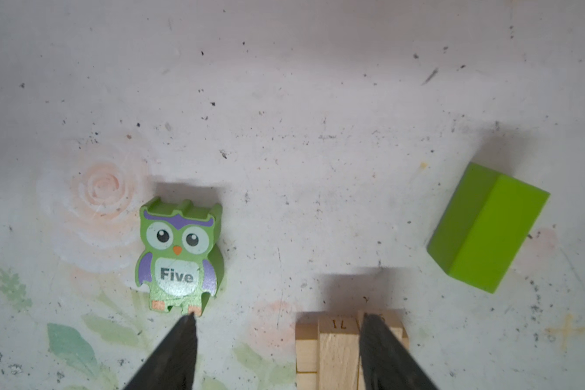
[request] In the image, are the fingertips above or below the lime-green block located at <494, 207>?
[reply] below
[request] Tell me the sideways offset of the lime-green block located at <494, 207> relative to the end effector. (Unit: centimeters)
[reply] 12 centimeters right
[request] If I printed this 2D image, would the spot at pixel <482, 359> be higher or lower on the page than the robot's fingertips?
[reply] lower
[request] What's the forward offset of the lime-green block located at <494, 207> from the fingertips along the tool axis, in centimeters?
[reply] around 7 centimeters
